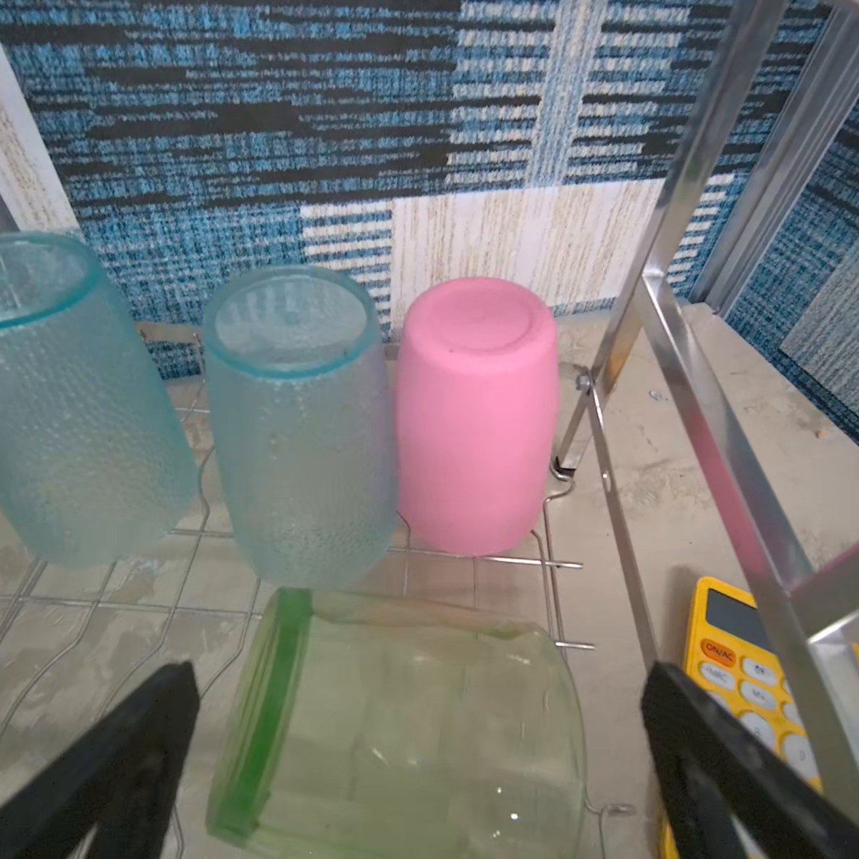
Q: If the image is split into two equal columns numbered 0 and 1 from the right, which holds the yellow calculator, column 1 or column 0?
A: column 0
Q: If the items were listed from top to bottom as they appear in the image, would the opaque pink cup come after the yellow calculator?
A: no
Q: Rotate the picture so its right edge becomes the top. Is the yellow calculator now above or below the opaque pink cup?
A: above
Q: With y pointing up, when moving the mouse from the yellow calculator to the opaque pink cup, is the vertical offset negative or positive?
A: positive
